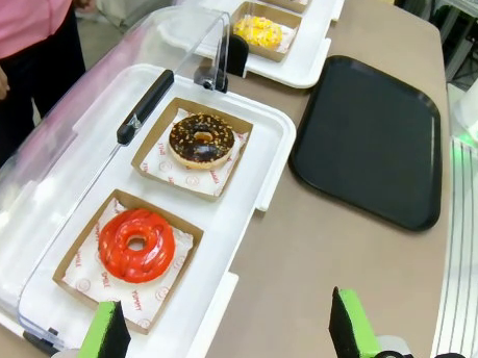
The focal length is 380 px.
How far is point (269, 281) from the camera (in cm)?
46.1
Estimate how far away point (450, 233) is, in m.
0.647
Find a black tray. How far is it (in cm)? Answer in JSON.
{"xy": [369, 144], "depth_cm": 59.3}
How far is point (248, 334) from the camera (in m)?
0.425
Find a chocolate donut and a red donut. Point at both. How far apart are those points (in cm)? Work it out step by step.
Chocolate donut: pixel (200, 138), depth ≈ 53.1 cm
Red donut: pixel (132, 265), depth ≈ 41.8 cm
Difference in the image plane ≈ 17.7 cm
Depth difference = 53.1 - 41.8 = 11.3 cm
Straight-line distance = √(difference in the image plane² + depth difference²) = √(17.7² + 11.3²) = 21.0 cm
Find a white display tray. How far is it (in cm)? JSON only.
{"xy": [299, 70], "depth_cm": 66.4}
